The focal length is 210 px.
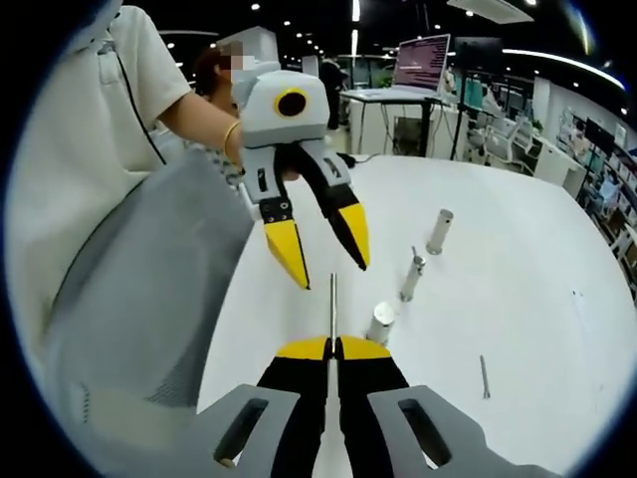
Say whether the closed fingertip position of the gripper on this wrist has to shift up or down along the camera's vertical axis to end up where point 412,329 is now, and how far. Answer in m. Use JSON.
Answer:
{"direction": "down", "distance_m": 0.030}

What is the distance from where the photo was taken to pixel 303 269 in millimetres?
132

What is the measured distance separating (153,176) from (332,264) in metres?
0.280

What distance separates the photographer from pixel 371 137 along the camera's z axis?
1787 mm

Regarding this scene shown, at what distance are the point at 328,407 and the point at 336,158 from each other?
228 mm

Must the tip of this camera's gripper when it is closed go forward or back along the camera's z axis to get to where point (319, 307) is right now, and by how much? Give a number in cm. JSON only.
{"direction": "forward", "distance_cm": 10.5}

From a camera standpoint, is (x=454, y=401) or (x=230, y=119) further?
(x=230, y=119)

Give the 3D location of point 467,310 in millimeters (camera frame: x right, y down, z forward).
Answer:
(169, 81, 207)

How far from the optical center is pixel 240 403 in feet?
0.151

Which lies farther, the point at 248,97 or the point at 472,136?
the point at 472,136

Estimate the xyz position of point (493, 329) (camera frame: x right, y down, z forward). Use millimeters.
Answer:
(199, 103, 181)

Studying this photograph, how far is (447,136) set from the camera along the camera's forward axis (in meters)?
1.582

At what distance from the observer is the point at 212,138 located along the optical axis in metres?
0.232

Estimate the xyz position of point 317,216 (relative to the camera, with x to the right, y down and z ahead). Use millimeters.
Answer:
(-19, -45, 352)

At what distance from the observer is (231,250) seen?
31.0cm

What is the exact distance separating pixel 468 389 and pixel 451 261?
0.178 metres

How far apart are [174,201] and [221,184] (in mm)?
94

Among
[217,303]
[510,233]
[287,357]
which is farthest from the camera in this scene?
[510,233]

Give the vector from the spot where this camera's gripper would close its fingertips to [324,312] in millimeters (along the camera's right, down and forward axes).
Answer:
(-8, 14, 100)

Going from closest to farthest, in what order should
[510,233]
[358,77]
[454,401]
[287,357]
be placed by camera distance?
[287,357], [454,401], [510,233], [358,77]

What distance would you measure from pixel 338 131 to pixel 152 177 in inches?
143.98

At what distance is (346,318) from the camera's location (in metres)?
0.219

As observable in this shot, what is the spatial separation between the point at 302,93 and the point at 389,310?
182mm

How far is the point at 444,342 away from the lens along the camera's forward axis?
0.606 ft

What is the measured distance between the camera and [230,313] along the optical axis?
0.227 m

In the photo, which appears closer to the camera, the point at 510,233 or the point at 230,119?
the point at 230,119

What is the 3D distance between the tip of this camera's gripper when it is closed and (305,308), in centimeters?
11.0
